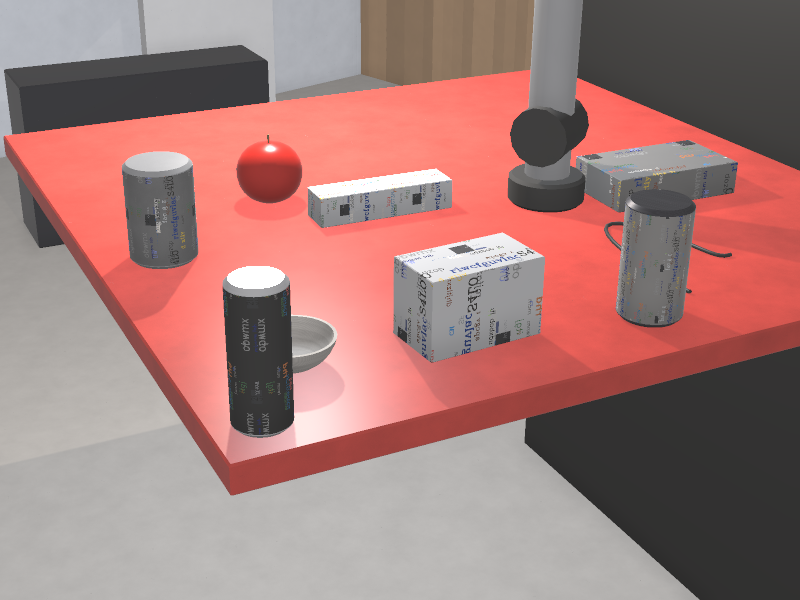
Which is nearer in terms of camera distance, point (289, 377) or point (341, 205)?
point (289, 377)

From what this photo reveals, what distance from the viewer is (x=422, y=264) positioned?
3.675 ft

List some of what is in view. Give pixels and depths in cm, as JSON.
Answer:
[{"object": "box", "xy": [379, 197], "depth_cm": 143.1}]

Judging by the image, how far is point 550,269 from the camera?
131.4 cm

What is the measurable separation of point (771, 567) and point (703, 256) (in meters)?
0.683

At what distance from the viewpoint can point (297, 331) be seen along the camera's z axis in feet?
3.738

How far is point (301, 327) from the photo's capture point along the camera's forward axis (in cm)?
113.9

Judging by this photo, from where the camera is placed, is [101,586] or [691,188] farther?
[101,586]

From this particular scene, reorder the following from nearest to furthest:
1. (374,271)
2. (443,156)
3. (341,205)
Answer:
(374,271) → (341,205) → (443,156)

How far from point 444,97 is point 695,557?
0.847 metres

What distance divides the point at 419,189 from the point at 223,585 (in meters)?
0.888

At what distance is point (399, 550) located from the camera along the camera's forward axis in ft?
6.920

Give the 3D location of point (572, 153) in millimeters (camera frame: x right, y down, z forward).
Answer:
(237, -201, 1673)

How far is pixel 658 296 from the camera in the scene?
1.170m

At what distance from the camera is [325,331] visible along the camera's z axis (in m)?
1.126

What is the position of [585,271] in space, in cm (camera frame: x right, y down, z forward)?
(19.9, -3.1, 131.0)

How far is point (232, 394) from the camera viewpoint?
3.244ft

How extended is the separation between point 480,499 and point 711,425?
52.4 cm
